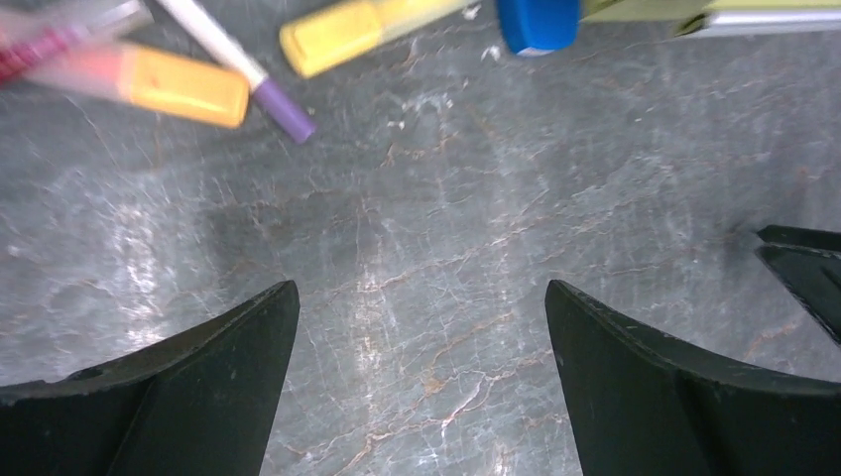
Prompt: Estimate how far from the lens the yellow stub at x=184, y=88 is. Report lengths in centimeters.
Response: 17.3 cm.

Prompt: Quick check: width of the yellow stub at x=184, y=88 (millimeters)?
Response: 23 mm.

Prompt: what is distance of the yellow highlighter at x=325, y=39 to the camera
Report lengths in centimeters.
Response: 19.2 cm.

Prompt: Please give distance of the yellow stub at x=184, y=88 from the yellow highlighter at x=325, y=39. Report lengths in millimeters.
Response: 63 mm.

